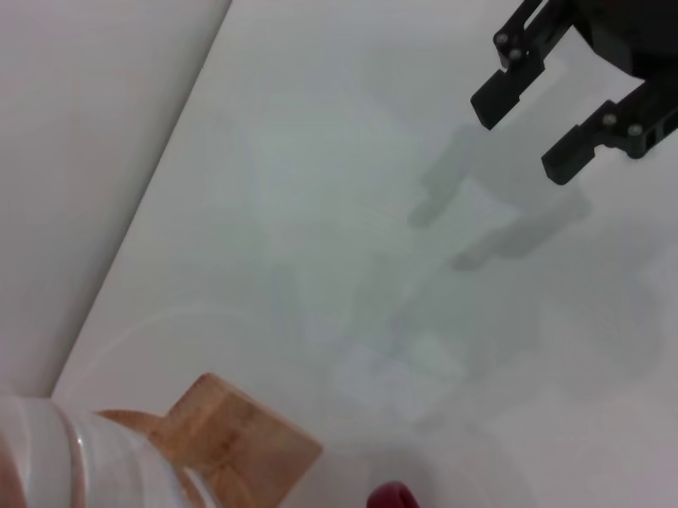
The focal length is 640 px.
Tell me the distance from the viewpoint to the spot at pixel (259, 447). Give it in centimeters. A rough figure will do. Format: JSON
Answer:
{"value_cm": 26}
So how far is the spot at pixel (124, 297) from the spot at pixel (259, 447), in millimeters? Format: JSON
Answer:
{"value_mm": 175}
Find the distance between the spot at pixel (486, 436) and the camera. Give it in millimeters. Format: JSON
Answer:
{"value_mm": 312}
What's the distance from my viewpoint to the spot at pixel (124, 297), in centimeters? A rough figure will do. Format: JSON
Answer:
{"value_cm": 40}
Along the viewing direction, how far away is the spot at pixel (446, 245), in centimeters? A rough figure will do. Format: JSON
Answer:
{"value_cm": 36}
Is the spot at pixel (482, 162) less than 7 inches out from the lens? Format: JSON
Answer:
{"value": false}
